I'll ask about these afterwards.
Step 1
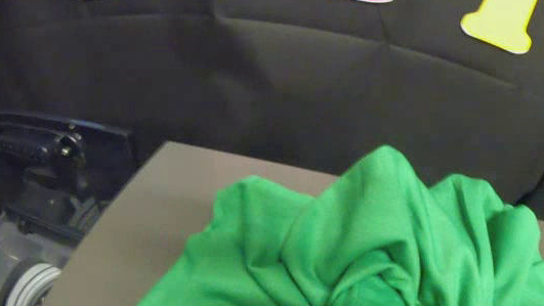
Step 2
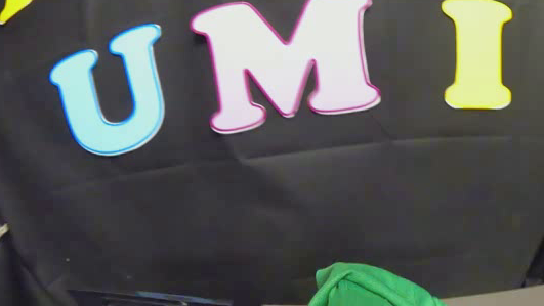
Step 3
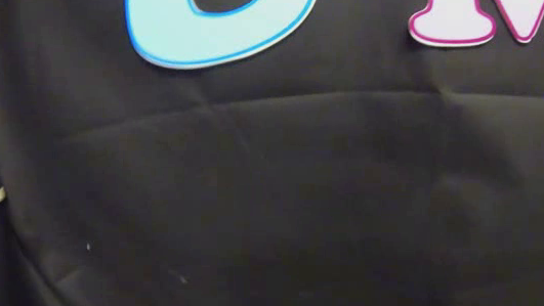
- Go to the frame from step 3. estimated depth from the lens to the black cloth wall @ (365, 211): 19.5 inches
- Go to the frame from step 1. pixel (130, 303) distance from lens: 6.1 inches
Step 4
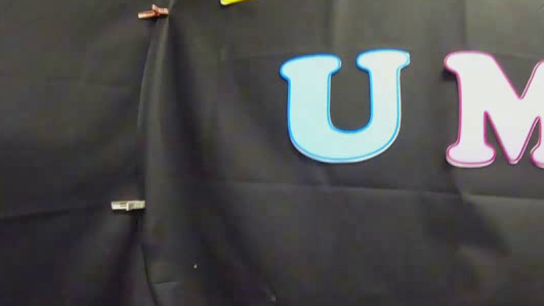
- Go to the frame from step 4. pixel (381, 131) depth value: 30.7 inches
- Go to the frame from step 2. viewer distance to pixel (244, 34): 26.1 inches
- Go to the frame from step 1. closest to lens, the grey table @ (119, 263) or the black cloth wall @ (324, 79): The grey table
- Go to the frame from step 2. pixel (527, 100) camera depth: 23.7 inches
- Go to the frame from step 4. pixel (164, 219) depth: 40.4 inches
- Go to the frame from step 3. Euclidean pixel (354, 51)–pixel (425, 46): 3.7 inches
